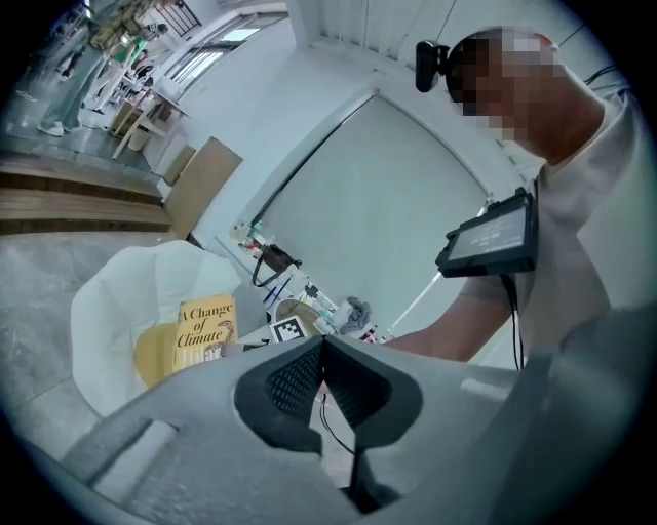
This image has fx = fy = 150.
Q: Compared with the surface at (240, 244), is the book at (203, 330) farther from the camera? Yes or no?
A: no
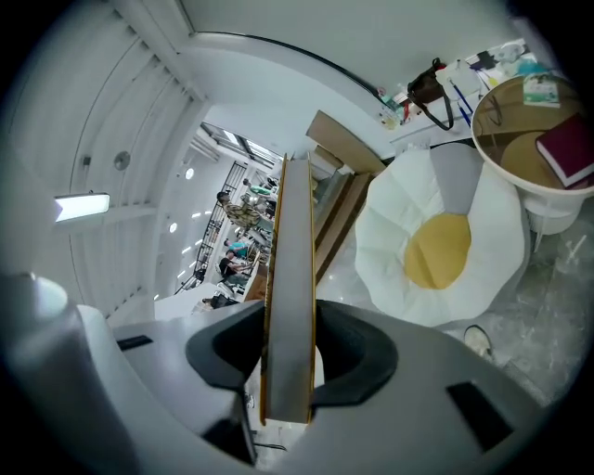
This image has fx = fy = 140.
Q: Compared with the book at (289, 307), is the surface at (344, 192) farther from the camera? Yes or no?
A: yes
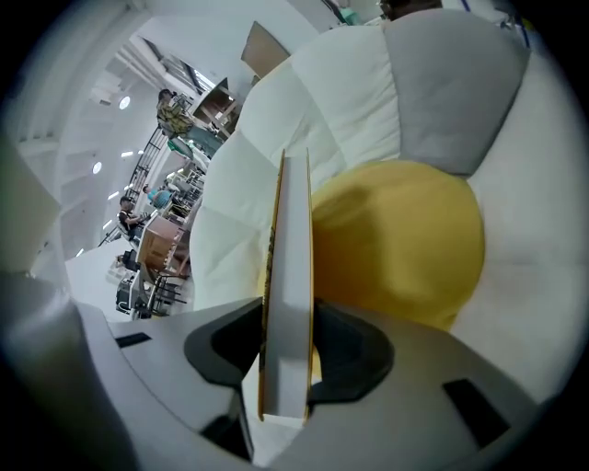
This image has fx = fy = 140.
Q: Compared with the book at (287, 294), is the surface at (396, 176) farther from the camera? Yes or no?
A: yes
